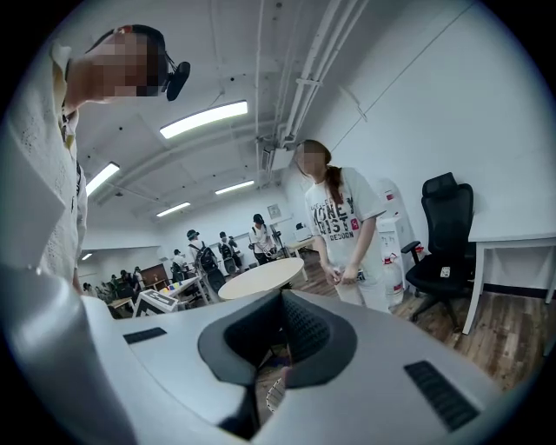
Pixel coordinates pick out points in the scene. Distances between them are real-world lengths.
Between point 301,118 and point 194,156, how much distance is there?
309.9 cm

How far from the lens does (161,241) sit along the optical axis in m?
5.340

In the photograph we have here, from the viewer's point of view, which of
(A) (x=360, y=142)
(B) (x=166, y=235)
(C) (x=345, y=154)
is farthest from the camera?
(B) (x=166, y=235)

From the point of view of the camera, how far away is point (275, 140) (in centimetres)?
334.1

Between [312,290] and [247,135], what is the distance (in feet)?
13.406

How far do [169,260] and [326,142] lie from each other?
8059mm

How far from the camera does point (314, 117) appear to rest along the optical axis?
2.416 meters

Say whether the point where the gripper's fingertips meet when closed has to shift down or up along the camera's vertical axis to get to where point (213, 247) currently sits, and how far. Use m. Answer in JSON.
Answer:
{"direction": "down", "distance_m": 1.014}

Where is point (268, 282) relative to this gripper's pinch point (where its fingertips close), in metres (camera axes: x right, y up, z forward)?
(-0.094, -0.506, 1.116)

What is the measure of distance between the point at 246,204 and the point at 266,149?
11.482ft

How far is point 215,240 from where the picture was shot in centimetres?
600.5

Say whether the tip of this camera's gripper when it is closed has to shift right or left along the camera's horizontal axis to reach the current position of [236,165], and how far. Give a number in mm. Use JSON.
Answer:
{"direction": "left", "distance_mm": 1543}

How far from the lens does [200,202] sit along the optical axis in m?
5.601

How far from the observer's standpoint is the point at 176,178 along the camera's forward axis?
367.6cm

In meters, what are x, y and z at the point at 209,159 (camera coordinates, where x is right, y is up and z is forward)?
(-2.167, 2.094, 3.584)

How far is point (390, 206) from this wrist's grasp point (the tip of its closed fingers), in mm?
1898

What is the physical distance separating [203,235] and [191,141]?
4487 millimetres

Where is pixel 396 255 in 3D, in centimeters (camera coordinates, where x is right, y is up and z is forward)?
(144.4, -37.2, 124.2)

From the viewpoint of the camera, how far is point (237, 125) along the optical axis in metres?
2.706

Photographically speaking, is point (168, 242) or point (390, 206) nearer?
point (390, 206)

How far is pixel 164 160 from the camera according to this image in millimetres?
2595

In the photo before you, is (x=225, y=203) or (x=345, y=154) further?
(x=225, y=203)

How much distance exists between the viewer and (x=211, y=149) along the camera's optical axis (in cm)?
293.7

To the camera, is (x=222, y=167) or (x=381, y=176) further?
(x=222, y=167)

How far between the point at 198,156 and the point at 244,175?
2.244 m

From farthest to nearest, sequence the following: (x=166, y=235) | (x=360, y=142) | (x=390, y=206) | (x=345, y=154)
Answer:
(x=166, y=235) > (x=345, y=154) > (x=360, y=142) > (x=390, y=206)

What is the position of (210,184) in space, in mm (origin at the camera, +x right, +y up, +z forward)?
(-2831, 1712, 4961)
